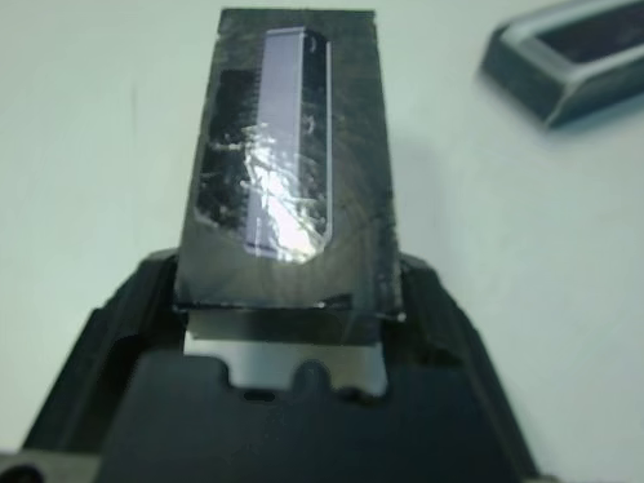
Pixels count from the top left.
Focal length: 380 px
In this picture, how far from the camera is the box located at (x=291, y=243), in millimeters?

About 88 mm.

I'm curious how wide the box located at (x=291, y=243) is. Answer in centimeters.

About 5.0 cm.

